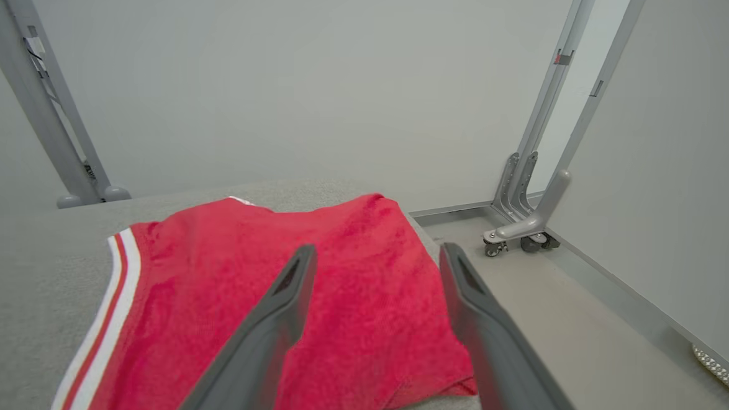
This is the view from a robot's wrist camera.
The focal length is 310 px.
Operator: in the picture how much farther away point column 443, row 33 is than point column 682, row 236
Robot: 14.2 cm.
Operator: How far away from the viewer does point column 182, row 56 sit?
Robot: 52.0 cm.
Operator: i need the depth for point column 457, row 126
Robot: 77.1 cm.
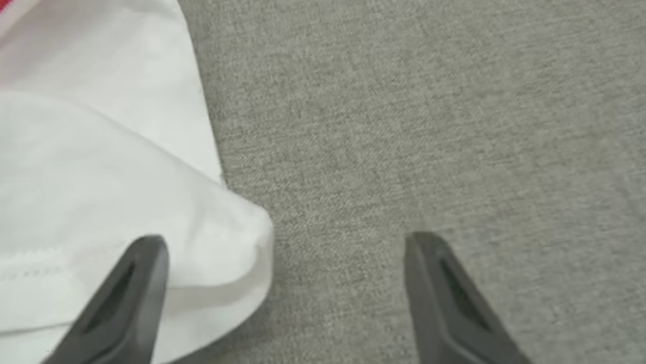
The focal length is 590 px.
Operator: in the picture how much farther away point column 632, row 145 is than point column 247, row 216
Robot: 3.0 cm.
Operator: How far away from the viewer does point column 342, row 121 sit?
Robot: 16.0 cm.
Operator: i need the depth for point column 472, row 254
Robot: 13.5 cm.
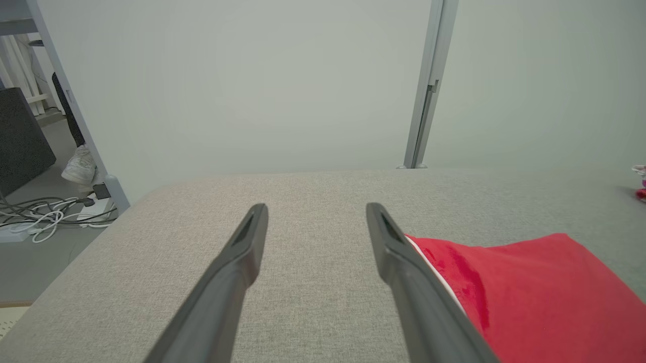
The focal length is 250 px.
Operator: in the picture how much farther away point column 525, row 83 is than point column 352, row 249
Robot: 42.0 cm.
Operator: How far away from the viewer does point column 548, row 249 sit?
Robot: 26.0 cm.
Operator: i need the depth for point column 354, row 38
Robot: 63.8 cm.
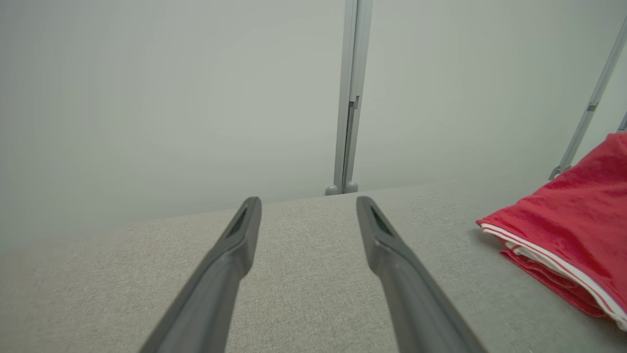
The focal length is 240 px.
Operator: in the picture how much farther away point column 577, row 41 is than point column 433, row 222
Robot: 42.8 cm.
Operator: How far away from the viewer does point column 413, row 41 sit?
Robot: 63.9 cm.
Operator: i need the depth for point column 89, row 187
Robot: 56.4 cm.
